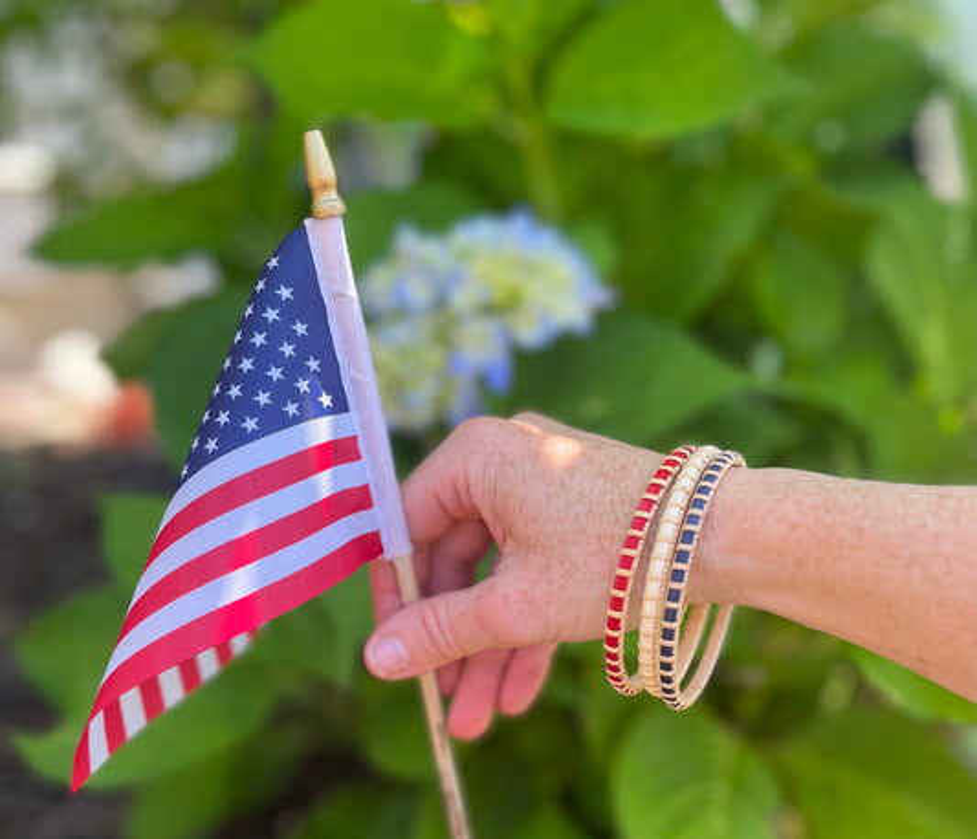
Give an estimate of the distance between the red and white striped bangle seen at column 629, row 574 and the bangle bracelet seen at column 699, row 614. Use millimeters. around 47 millimeters
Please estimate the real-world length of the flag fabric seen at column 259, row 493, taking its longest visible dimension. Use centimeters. around 16.2 centimeters
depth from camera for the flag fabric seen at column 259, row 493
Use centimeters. around 43.8 centimeters
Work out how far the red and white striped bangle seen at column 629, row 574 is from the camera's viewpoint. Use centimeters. around 42.6 centimeters
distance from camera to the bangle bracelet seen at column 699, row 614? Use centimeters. around 46.5 centimeters
